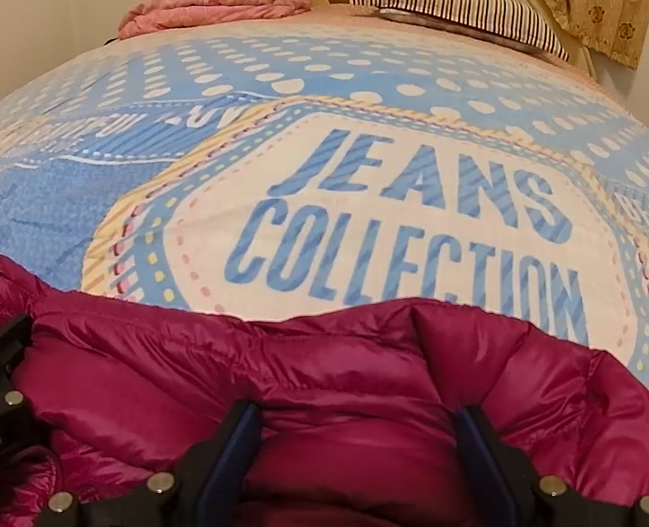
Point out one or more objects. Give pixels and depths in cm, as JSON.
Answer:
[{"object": "striped pillow", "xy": [464, 9], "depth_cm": 82.3}, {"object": "blue printed bedspread", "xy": [399, 88], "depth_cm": 34.6}]

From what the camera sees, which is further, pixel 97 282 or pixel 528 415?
pixel 97 282

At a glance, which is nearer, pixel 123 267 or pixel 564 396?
pixel 564 396

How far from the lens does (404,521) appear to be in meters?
0.078

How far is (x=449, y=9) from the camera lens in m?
0.834

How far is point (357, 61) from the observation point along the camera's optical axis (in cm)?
42.8

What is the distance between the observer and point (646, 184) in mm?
276

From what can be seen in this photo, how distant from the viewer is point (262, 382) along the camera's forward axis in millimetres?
106

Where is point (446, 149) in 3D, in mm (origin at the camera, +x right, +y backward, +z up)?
(85, -248, 85)

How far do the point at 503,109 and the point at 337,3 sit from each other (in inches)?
44.98

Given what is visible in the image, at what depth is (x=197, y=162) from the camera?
0.725ft

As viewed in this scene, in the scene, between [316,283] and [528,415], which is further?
[316,283]

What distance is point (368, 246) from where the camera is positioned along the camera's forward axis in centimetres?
16.7

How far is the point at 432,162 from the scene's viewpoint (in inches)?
9.01

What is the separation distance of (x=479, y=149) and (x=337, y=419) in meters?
0.236

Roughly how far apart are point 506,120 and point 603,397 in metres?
0.309

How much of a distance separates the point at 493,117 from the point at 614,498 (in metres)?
0.343

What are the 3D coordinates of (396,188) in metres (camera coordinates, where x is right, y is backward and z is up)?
(0.040, -0.202, 0.043)
